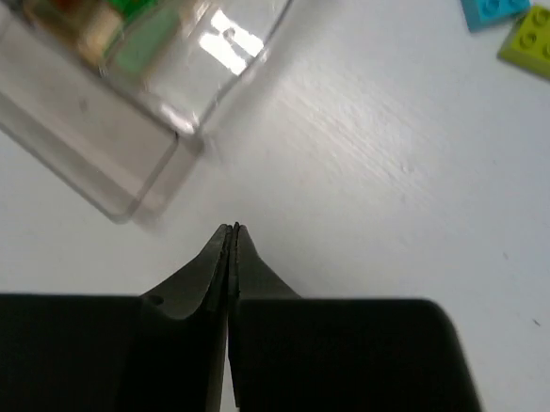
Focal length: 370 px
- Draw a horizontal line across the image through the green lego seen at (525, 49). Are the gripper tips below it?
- Yes.
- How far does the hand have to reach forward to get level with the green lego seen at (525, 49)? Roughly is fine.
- Approx. 15 cm.
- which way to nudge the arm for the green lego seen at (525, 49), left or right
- For the green lego seen at (525, 49), it's right.
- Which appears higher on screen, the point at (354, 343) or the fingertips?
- The fingertips are higher in the image.
